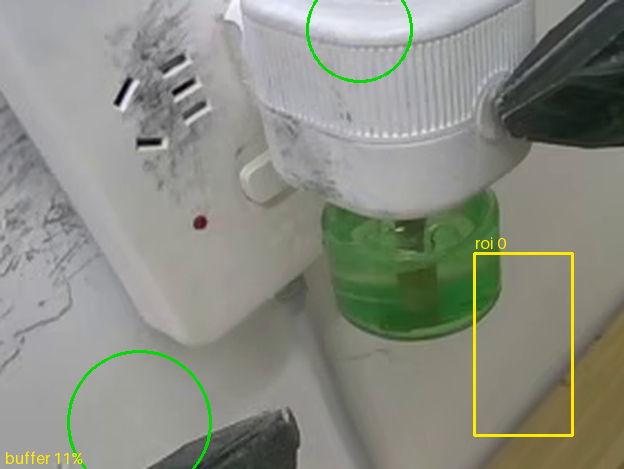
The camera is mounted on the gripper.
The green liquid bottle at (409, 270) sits 21.0 centimeters from the camera.
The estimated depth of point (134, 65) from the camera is 21.6 centimeters.
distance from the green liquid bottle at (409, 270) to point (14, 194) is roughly 9.8 centimeters
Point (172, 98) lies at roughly 22.4 centimeters from the camera.
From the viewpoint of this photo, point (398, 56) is 17.4 centimeters away.
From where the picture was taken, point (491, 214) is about 21.0 centimeters away.
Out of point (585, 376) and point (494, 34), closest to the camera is point (494, 34).
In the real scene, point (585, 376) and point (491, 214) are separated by 25.2 centimeters, point to point.
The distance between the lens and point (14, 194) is 22.9 centimeters.
